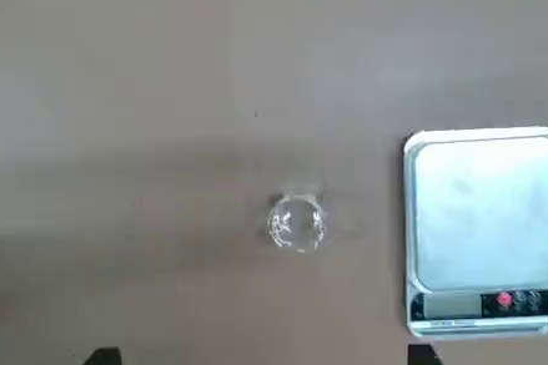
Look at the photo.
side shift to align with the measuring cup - Right 9 mm
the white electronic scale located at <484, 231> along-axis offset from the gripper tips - 286 mm
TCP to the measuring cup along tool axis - 322 mm
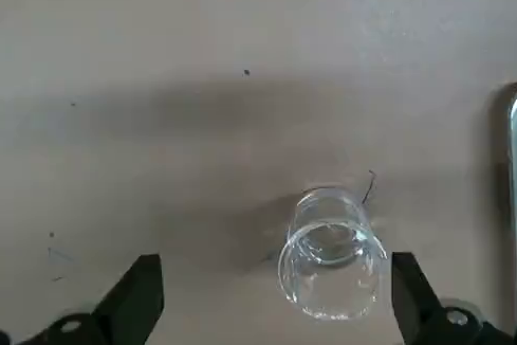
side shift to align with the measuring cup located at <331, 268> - Right 26 mm
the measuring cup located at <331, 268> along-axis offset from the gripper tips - 85 mm
